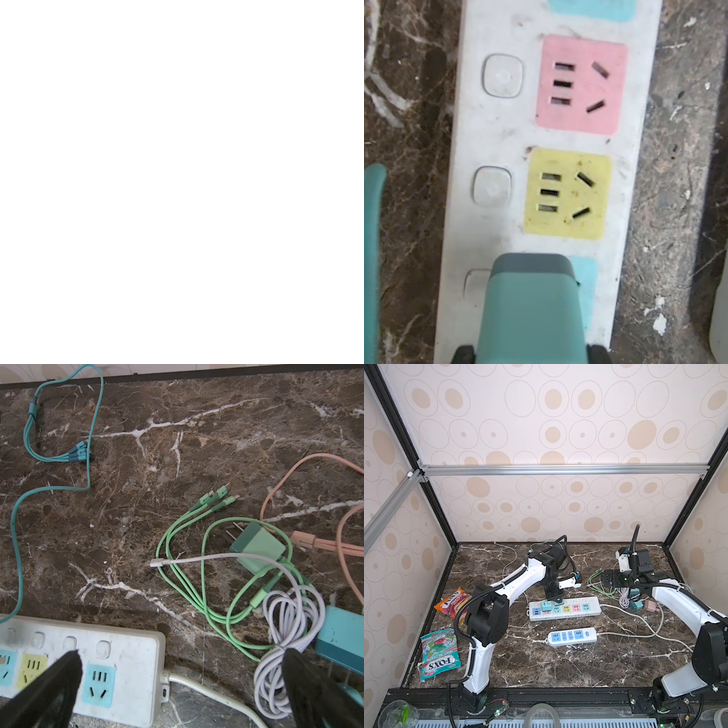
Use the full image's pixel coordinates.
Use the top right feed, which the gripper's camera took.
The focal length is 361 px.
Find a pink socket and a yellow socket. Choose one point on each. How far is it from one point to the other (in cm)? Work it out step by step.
Pink socket: pixel (579, 86), depth ≈ 14.3 cm
Yellow socket: pixel (568, 194), depth ≈ 15.0 cm
Gap across the image ≈ 4.1 cm
Depth gap = 15.0 − 14.3 = 0.7 cm
Straight-line distance = √(gap across the image² + depth gap²) = √(4.1² + 0.7²) = 4.2 cm
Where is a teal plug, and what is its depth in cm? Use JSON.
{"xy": [532, 316], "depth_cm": 8.8}
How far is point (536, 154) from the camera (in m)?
0.147
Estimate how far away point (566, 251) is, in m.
0.153
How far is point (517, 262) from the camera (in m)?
0.111
